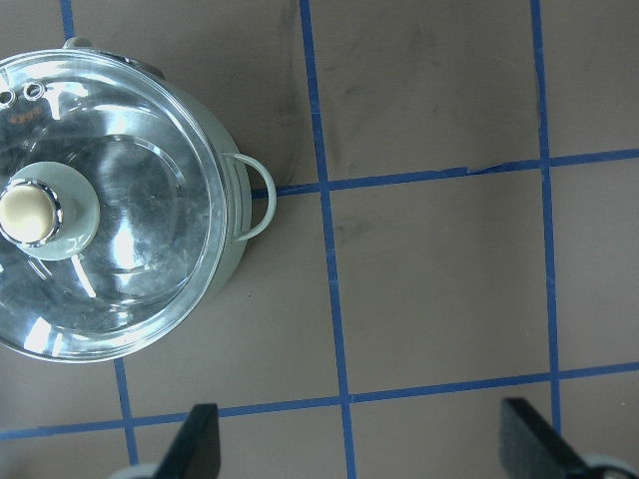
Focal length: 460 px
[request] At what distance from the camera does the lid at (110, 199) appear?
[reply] 362 mm
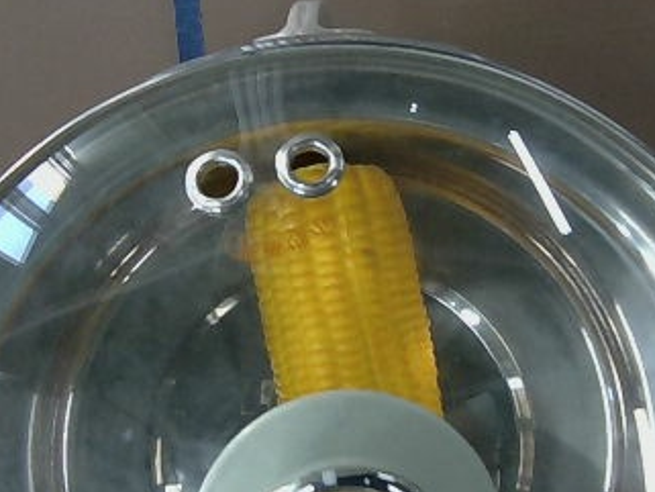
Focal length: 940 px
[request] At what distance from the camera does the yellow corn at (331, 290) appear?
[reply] 275 mm
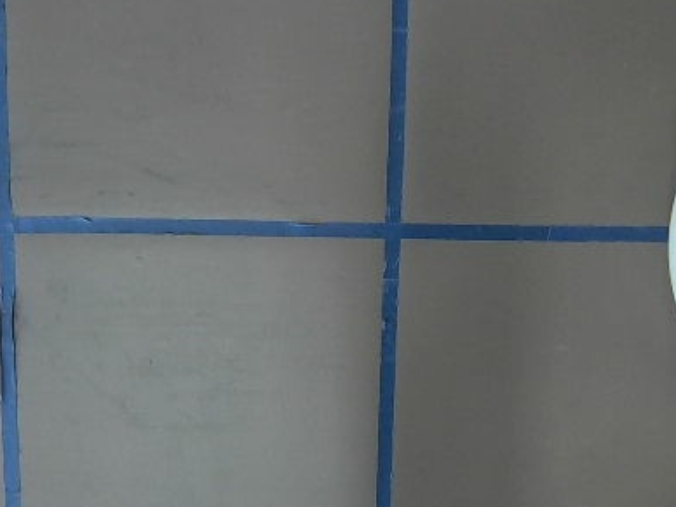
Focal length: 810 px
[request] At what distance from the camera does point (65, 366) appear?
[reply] 510 mm
